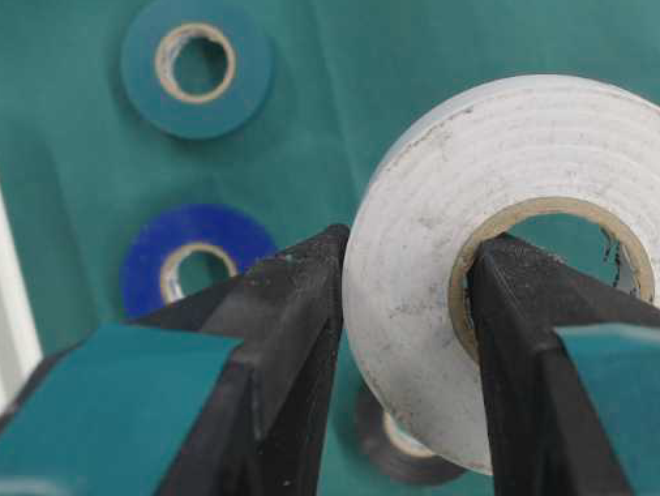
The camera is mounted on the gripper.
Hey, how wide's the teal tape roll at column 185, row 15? 74mm
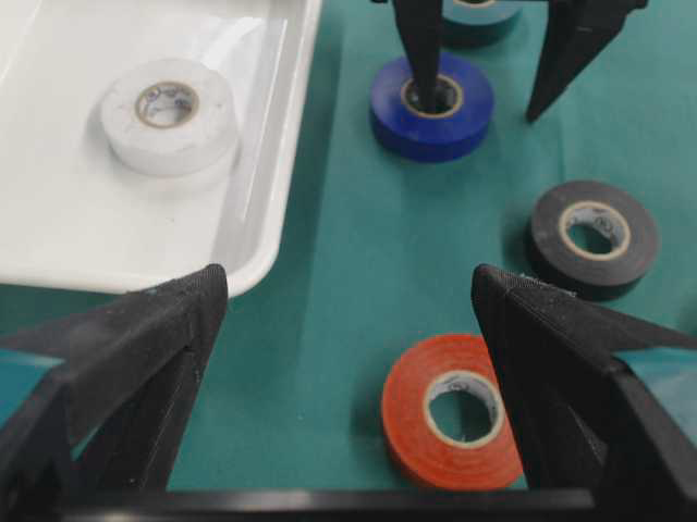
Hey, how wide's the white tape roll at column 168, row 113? 75mm
